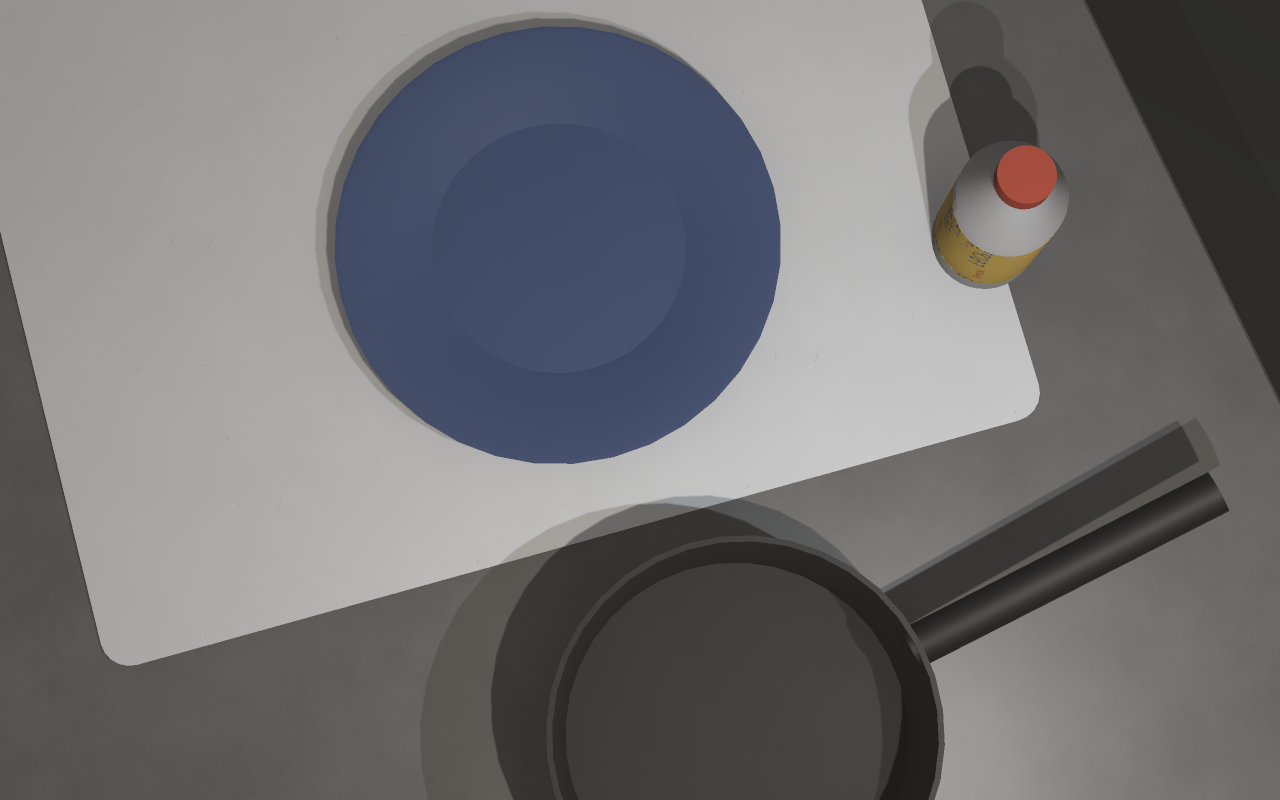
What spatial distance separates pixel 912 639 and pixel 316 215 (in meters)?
0.419

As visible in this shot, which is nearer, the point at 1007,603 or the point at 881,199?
the point at 1007,603

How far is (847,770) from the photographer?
4.186ft

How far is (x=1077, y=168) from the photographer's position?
1.327 metres

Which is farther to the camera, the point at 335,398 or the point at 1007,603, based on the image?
the point at 335,398

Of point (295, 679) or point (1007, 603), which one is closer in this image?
point (1007, 603)

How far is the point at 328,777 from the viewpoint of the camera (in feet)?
4.199

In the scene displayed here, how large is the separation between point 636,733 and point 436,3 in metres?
0.431

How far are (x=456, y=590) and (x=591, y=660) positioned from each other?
0.085 meters

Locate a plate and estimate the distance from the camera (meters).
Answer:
(557, 245), 1.315 meters

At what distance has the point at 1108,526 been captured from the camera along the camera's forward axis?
3.833ft

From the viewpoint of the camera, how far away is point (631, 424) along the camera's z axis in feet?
4.232

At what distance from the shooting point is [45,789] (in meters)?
1.279

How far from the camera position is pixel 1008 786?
127.8 cm

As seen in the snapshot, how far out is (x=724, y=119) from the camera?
1.312 metres

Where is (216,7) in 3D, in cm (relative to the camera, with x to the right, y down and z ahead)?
(-24.3, -22.5, 133.9)

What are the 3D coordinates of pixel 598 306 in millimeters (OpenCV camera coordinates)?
(-23, -53, 1310)

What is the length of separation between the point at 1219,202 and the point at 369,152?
3.568ft
